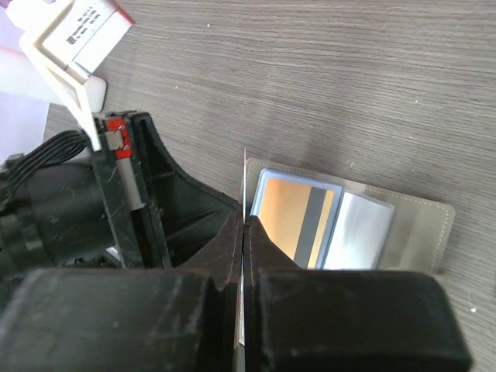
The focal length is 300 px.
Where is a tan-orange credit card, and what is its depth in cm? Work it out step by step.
Position in the image: (295, 207)
Opposite edges: (251, 209), (332, 229)
Span in pixels = sqrt((332 - 251)^2 + (229 - 209)^2) = 83 px
Real span ≈ 6.8 cm
Distance from the camera = focal length * real span / span in pixels = 300 * 6.8 / 83 = 24.6 cm
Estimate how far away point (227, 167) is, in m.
0.300
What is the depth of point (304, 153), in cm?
25.9
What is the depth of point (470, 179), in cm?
19.8
